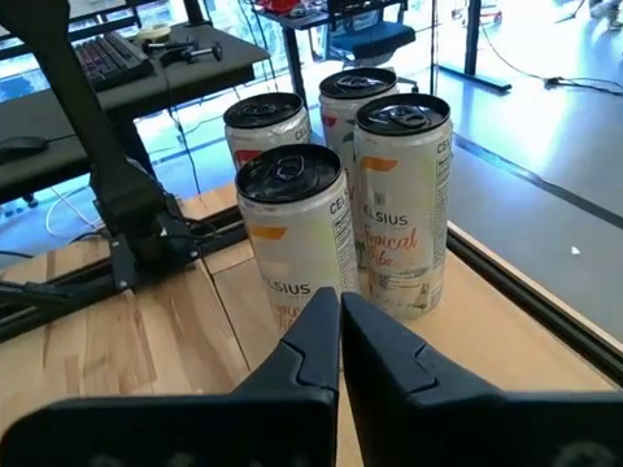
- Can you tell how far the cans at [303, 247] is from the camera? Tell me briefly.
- Looking through the camera, the cans at [303, 247] is about 0.21m away.
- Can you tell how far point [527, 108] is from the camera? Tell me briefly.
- Looking through the camera, point [527, 108] is about 2.68m away.
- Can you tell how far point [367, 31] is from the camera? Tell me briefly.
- Looking through the camera, point [367, 31] is about 2.82m away.
